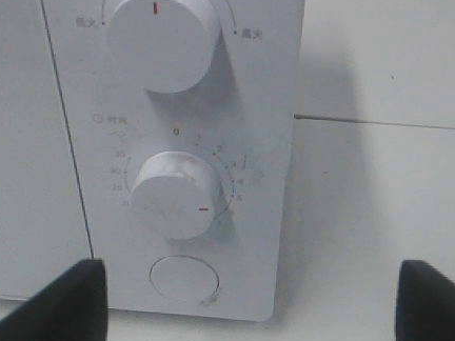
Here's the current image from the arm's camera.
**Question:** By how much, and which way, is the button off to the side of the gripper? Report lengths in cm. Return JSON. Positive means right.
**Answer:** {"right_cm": -3.4}

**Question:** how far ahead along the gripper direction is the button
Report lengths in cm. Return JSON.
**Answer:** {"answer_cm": 12.9}

